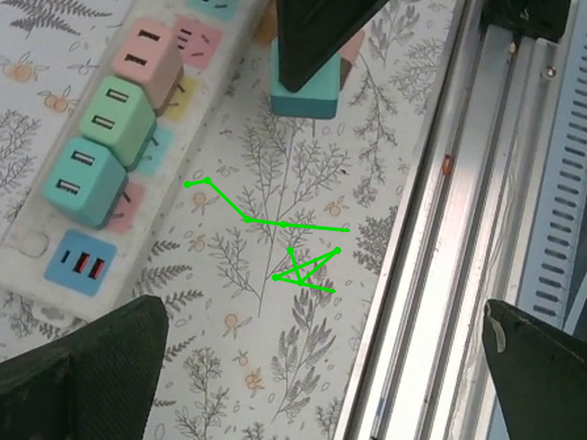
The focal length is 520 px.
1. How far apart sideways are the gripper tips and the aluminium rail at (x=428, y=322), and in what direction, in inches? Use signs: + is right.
3.0
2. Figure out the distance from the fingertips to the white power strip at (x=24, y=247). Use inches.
9.6
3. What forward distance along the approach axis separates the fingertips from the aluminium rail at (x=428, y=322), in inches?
4.4
